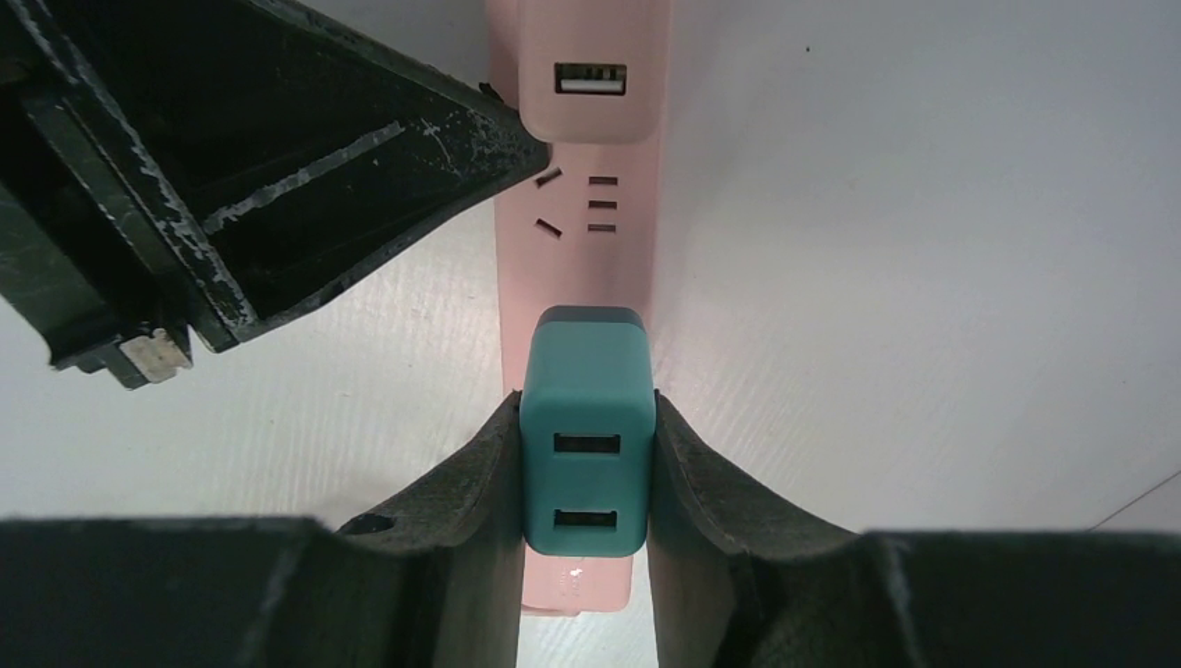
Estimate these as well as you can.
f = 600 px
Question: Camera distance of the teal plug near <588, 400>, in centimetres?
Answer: 11.6 centimetres

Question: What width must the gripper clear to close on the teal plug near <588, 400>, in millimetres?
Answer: 25 millimetres

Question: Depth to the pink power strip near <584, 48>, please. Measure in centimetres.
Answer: 10.2 centimetres

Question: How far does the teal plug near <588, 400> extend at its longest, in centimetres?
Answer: 5.7 centimetres

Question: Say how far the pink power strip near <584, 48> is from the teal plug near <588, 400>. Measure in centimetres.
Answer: 6.3 centimetres

